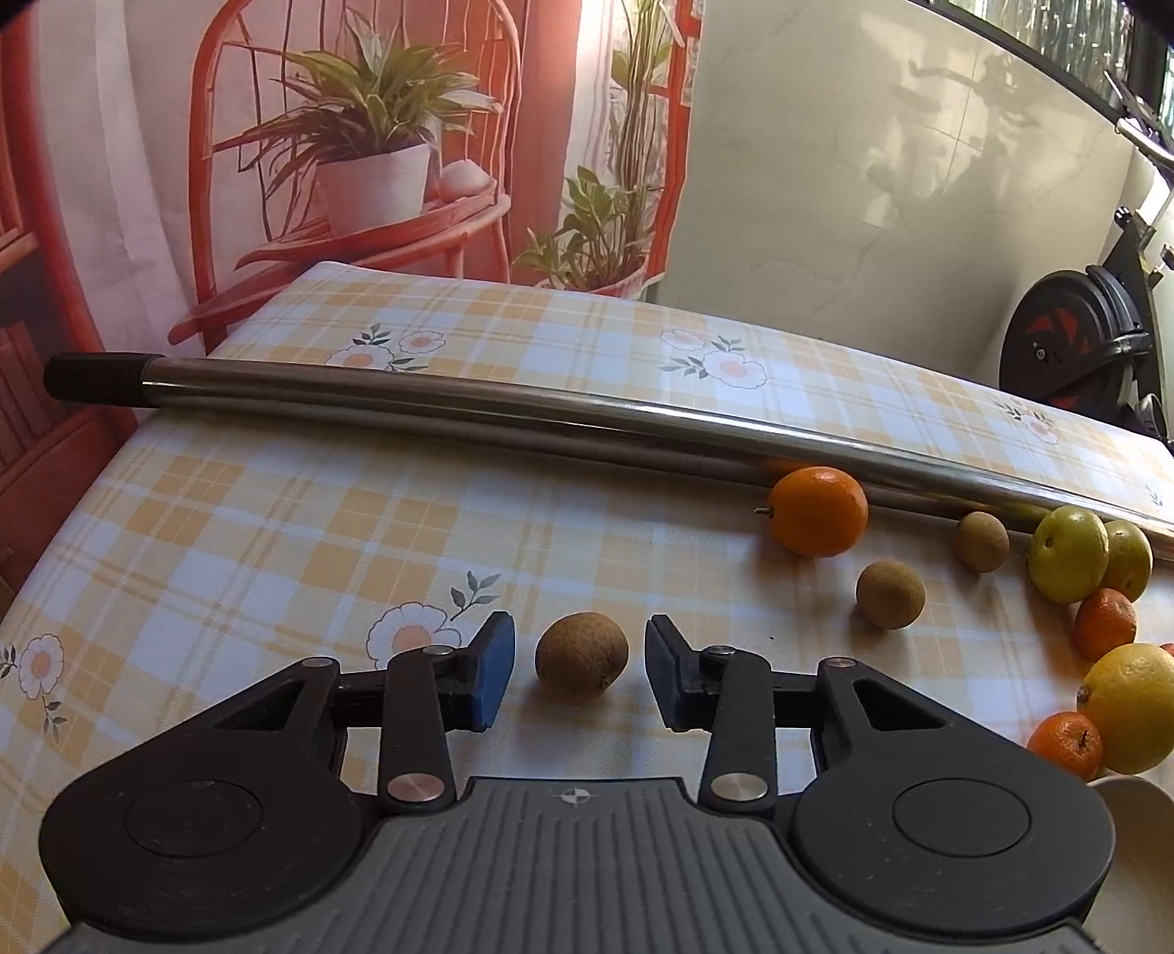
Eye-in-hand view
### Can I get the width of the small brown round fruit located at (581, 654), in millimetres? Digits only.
28

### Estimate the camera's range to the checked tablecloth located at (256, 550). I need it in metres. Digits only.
0.187

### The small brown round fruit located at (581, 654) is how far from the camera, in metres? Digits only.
0.148

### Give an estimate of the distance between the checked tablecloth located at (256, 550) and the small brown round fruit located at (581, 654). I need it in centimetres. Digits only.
13.3

